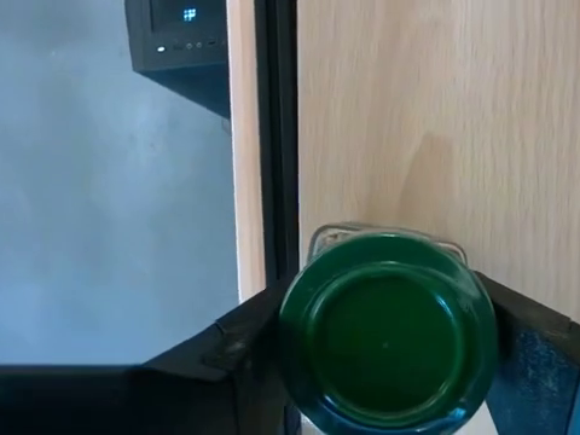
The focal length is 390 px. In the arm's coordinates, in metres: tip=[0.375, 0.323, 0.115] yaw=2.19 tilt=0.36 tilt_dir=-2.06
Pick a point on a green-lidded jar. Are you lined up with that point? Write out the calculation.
Green-lidded jar: at (388, 332)
Where the gripper would land: (380, 289)
Offset right in the picture ≈ 0.004 m
Offset up in the picture ≈ -0.001 m
Picture right, in the arm's axes = (cos(yaw), sin(yaw)) = (cos(2.19), sin(2.19)) = (-0.580, 0.814)
Picture up, in the arm's axes = (-sin(yaw), cos(yaw)) = (-0.814, -0.580)
Move = offset right × picture right + offset up × picture up = 0.004 × (-0.580, 0.814) + (-0.001) × (-0.814, -0.580) = (-0.002, 0.004) m
New position = tip + move = (0.375, 0.323) + (-0.002, 0.004) = (0.373, 0.327) m
Length of the move = √((-0.002)² + 0.004²) = 0.004 m
Lined up (within 0.02 m)? 0.004 < 0.02, so yes
